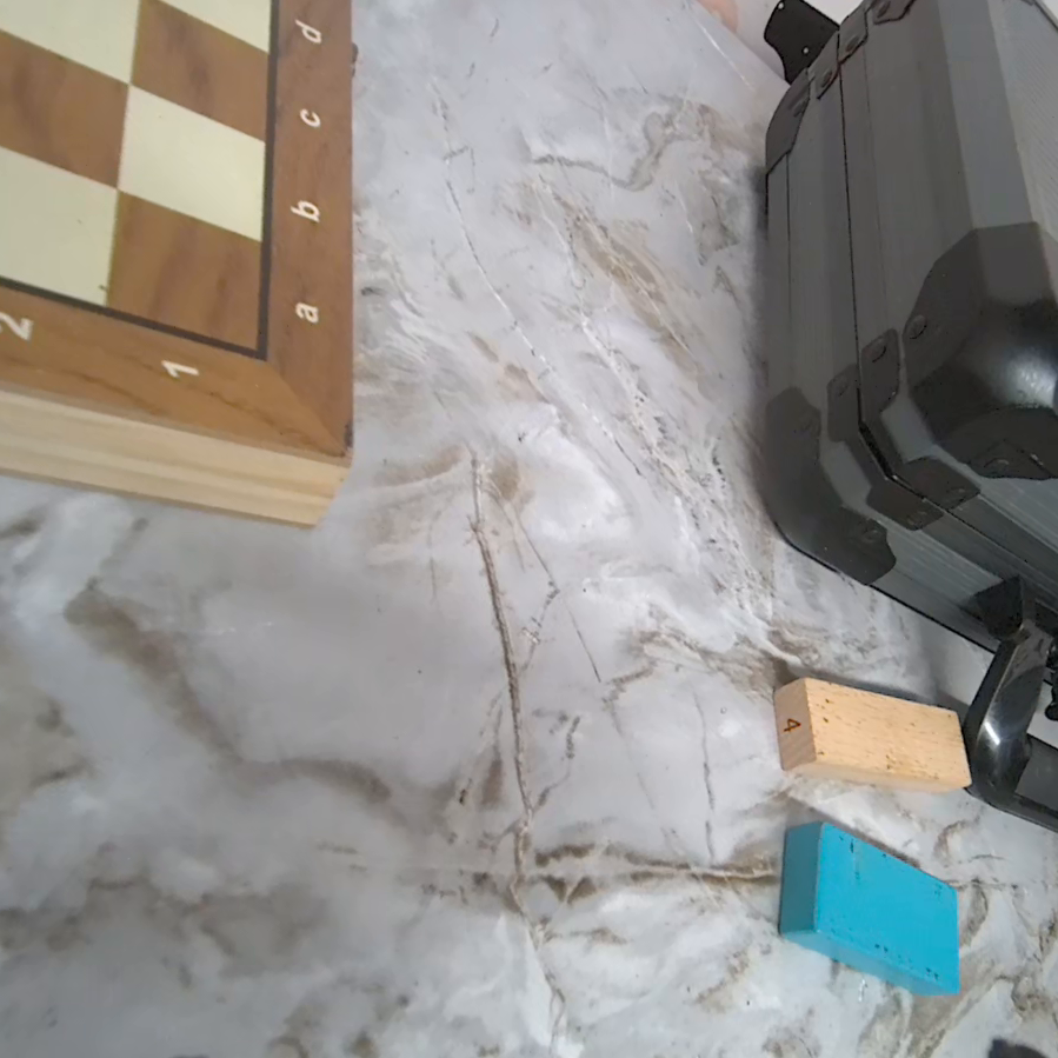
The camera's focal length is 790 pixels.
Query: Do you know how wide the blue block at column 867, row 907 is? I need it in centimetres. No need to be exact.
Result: I'd put it at 3 cm.
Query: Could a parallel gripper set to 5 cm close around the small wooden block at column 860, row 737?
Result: Yes.
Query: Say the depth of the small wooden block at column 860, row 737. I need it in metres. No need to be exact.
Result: About 0.24 m from the camera.
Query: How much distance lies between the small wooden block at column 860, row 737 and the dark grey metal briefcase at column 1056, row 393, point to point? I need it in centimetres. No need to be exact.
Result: My estimate is 10 cm.
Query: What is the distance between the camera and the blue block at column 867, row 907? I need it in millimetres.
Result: Close to 221 mm.
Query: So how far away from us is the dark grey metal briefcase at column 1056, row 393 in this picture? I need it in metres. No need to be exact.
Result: Roughly 0.21 m.
